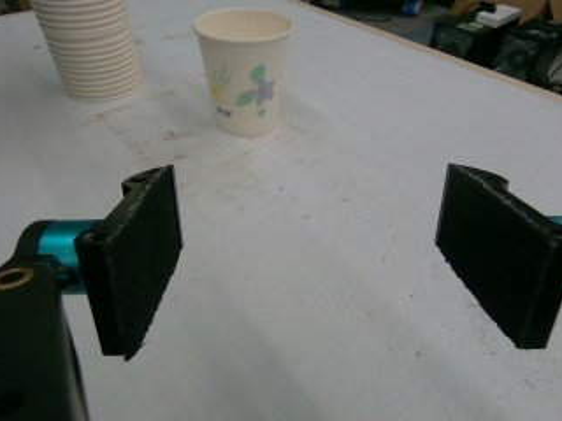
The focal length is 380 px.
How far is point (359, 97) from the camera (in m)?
0.367
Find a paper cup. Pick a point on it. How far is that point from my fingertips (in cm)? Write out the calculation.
Where the fingertips would meet: pixel (308, 239), depth ≈ 11.2 cm
Paper cup: pixel (229, 27), depth ≈ 29.9 cm
Forward = object depth − fingertip depth = 29.9 − 11.2 = 18.7 cm
Right of the fingertips ≈ -4.7 cm
Down from the fingertips ≈ -15.4 cm
Total distance = √(forward² + right² + down²) = √(18.7² + (-4.7)² + (-15.4)²) = 24.7 cm
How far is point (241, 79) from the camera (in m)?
0.272
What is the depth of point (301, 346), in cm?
18.0
